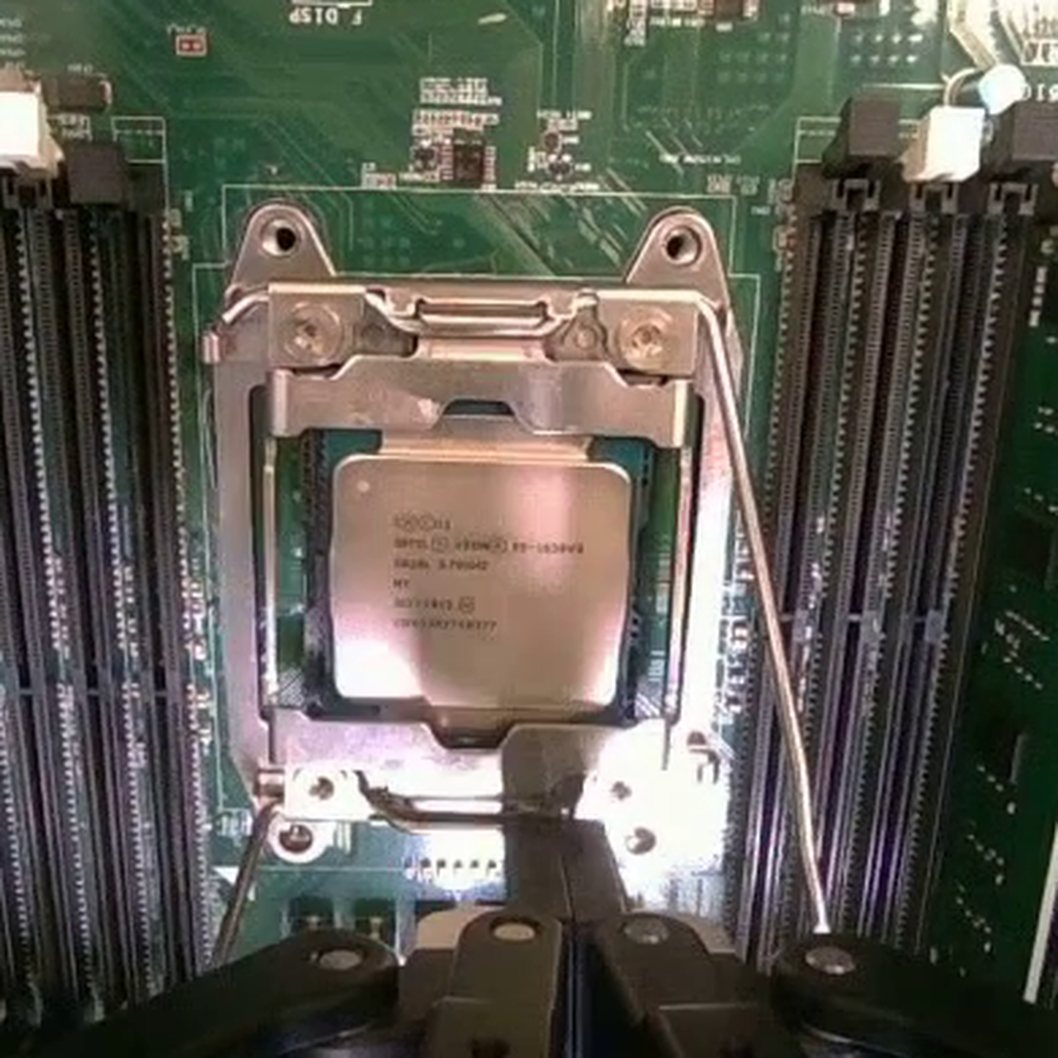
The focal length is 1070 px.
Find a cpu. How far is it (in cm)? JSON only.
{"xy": [476, 576], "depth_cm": 15.7}
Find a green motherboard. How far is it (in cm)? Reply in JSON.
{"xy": [503, 80], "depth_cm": 14.5}
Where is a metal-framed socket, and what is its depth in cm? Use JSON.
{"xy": [470, 340], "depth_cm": 14.7}
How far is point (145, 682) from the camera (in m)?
0.166
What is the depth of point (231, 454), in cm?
15.6
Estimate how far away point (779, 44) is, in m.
0.144
